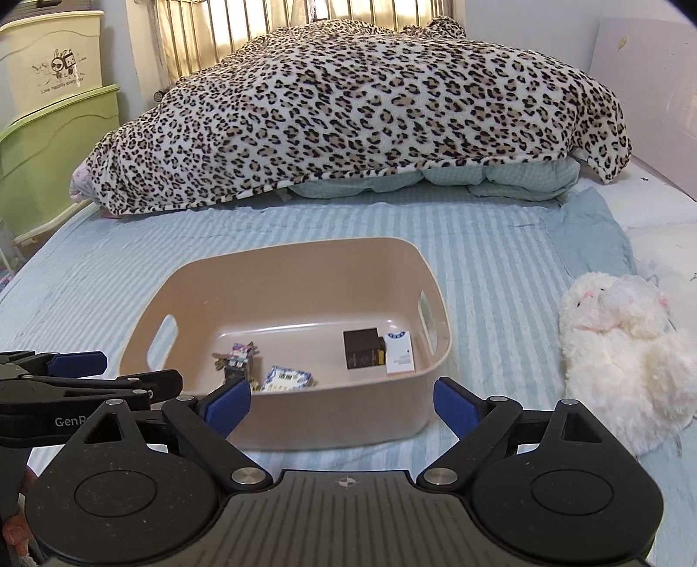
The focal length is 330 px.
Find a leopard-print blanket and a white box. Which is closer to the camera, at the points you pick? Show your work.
Leopard-print blanket: pixel (357, 109), depth ~ 54.2 cm
White box: pixel (399, 352), depth ~ 36.3 cm
Depths: 36.3 < 54.2
Answer: white box
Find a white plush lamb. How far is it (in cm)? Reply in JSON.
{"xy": [619, 345], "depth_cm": 23.8}
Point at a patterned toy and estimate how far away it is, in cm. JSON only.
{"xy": [238, 356], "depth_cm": 37.2}
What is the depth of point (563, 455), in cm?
5.7
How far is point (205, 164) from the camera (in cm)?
64.5
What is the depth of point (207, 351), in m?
0.403
